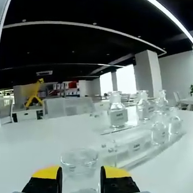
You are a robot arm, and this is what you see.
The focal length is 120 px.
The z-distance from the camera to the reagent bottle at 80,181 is 9.2 centimetres.
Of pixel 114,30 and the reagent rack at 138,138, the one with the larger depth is pixel 114,30.
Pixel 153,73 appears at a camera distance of 406.2 centimetres.
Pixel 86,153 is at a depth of 10.3 centimetres.
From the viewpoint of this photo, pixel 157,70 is 421.0 centimetres away.
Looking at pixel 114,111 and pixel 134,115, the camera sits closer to pixel 114,111.
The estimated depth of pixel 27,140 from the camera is 38.3 centimetres.
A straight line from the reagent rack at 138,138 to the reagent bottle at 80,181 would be 18.3 centimetres long.
